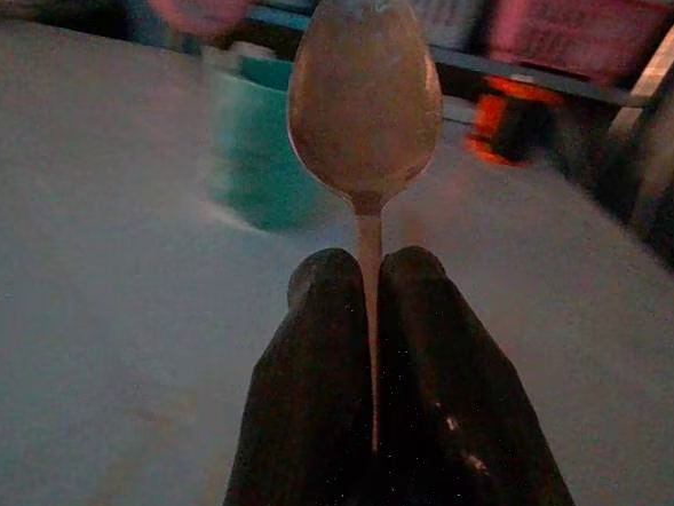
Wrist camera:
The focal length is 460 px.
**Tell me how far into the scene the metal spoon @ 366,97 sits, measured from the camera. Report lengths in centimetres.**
11.7 centimetres

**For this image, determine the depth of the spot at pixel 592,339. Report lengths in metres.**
0.255 metres

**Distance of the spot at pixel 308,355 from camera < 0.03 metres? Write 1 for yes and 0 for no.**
0

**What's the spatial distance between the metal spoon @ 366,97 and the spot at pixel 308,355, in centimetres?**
7.6 centimetres

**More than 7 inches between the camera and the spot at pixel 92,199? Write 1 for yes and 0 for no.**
1

